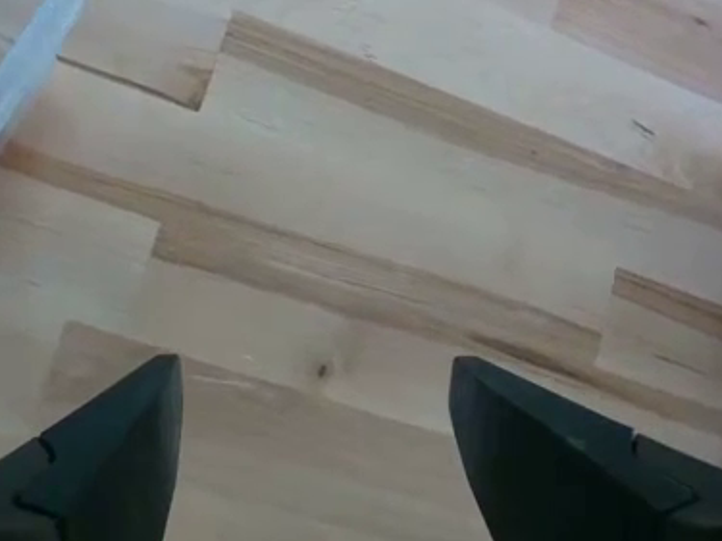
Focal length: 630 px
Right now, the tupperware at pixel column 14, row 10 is 19 centimeters from the gripper tips.
